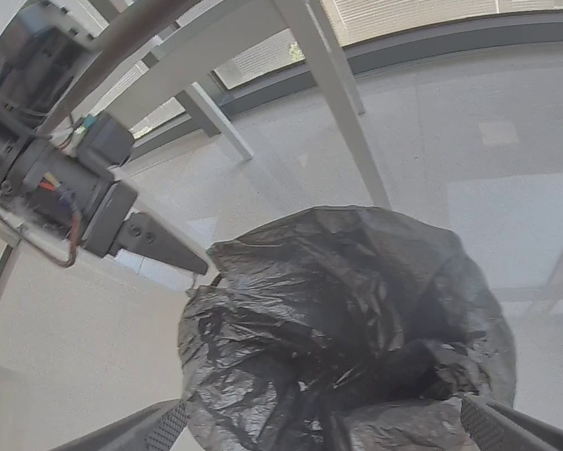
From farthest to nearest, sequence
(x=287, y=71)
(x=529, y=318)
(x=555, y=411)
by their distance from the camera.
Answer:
(x=287, y=71), (x=529, y=318), (x=555, y=411)

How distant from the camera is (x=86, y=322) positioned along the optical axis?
869mm

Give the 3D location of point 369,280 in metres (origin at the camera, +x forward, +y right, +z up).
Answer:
(0.231, 0.073, -0.045)

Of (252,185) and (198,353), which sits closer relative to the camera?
(198,353)

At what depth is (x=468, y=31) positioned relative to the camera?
1.967 ft

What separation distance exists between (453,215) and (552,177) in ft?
0.626

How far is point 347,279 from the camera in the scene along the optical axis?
0.245 meters

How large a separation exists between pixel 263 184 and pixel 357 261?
20.72 inches

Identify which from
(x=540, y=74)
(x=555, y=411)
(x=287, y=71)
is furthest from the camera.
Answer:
(x=287, y=71)

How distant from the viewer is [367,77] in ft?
2.580

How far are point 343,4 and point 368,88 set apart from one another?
0.269m

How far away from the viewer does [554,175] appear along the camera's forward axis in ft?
1.181

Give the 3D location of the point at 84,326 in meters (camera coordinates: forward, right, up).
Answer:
(0.868, -0.684, -0.322)

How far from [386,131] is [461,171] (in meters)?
0.210

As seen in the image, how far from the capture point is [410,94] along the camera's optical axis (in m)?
0.650

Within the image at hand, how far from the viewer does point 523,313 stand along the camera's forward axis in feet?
0.967

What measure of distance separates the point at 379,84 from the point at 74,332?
1.266 meters

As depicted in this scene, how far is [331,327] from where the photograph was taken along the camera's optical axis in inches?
9.91

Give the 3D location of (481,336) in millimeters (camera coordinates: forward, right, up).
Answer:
(133, 113, -61)

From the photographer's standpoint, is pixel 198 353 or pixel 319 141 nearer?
pixel 198 353

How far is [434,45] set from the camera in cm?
66.7

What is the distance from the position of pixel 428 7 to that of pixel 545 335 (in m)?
0.850

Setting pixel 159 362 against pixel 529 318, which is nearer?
pixel 529 318
